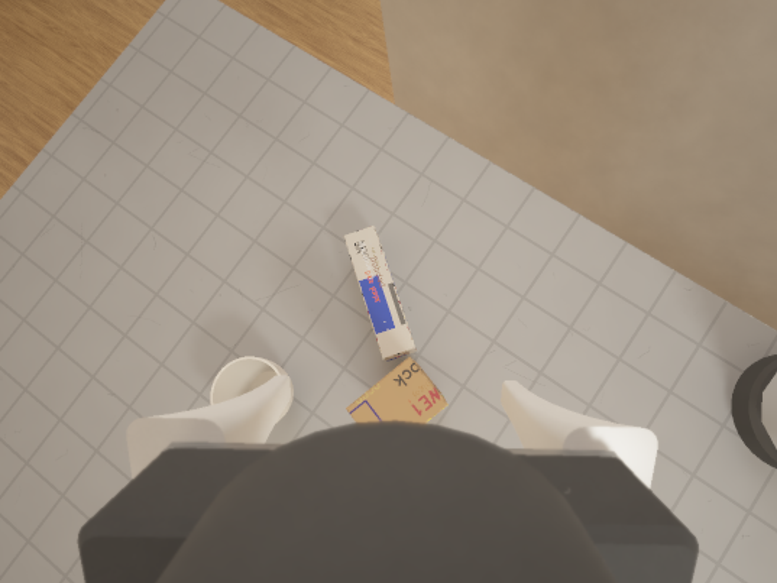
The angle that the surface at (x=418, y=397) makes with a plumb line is 90°.
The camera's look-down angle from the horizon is 76°.
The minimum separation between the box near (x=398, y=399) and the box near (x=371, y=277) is 1 cm.
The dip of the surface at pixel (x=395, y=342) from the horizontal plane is 0°.
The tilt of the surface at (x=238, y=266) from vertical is 90°.
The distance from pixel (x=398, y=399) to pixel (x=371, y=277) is 13 cm.
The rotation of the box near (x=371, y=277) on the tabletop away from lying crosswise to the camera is 72°.
